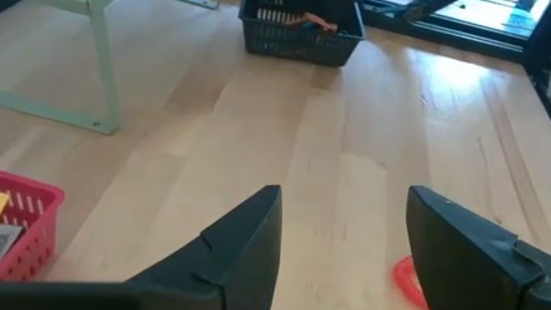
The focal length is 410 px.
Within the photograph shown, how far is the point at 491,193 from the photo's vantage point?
1.314 ft

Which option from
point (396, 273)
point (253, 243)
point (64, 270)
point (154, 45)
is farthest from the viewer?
point (154, 45)

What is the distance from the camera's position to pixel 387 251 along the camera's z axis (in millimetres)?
333

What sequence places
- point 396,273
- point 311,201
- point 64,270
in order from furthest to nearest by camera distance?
point 311,201 → point 396,273 → point 64,270

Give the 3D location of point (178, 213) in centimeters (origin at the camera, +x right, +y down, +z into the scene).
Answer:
(-7.7, 4.6, 33.4)

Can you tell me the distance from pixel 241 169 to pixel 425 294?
0.955 ft

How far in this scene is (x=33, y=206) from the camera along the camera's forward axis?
0.274 m

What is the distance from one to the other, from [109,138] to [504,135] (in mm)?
441

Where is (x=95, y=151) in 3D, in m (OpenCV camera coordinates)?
(-0.157, -0.003, 0.367)

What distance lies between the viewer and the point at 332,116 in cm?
44.9

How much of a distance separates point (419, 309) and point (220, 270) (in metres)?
0.282

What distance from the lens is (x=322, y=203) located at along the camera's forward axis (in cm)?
36.1

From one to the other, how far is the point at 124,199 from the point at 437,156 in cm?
31.3

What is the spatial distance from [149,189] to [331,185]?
16.0 cm

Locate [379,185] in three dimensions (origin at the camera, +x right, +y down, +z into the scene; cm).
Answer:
(10.0, 2.9, 38.5)

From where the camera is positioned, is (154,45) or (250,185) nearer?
(250,185)

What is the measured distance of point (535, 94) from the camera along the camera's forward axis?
22.04 inches

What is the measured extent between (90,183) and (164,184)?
57 millimetres

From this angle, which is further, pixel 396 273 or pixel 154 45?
pixel 154 45

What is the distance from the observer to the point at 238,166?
14.88 inches

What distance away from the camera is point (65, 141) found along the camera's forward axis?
370 millimetres

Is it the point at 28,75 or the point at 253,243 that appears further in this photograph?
the point at 28,75

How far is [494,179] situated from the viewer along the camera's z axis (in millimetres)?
415
